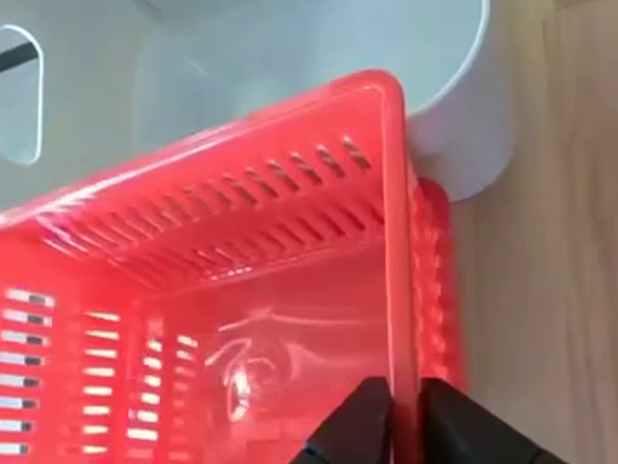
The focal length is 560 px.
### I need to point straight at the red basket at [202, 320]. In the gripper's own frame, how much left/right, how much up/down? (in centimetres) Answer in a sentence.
Shift 7.1 centimetres to the left and 2.2 centimetres down.

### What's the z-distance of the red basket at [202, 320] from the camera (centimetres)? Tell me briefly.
Estimated at 21.4 centimetres.

